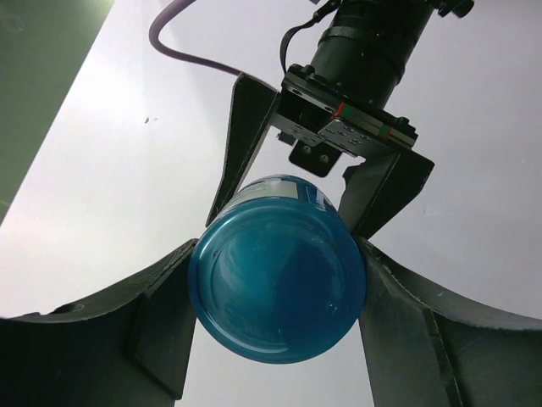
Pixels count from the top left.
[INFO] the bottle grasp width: 64mm
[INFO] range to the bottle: 119mm
